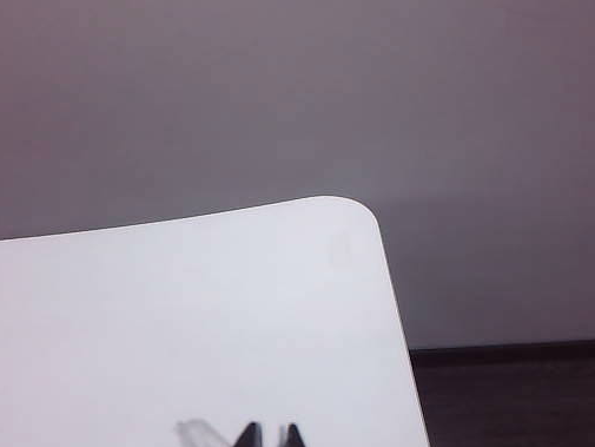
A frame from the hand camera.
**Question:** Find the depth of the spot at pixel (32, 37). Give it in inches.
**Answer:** 27.4 inches

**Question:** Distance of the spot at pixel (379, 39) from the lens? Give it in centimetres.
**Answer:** 70.5 centimetres

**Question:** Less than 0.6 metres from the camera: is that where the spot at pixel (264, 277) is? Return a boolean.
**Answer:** true

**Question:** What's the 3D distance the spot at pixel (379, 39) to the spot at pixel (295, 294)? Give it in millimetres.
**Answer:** 438 millimetres

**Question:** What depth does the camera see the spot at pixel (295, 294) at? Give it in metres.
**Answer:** 0.401 metres

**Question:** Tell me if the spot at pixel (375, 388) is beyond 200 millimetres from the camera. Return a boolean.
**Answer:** true

